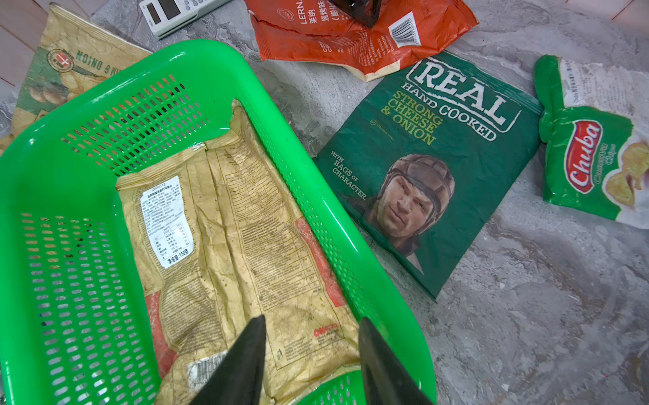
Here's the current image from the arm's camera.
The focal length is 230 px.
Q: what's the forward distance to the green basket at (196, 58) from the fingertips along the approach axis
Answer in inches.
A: 8.2 in
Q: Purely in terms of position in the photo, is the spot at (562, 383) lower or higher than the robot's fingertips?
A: Lower
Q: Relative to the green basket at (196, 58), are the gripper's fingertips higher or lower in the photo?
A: Lower
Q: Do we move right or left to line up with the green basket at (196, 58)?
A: Left
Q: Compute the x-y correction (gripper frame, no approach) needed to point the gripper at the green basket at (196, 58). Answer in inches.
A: 4.8 in left; 4.1 in up
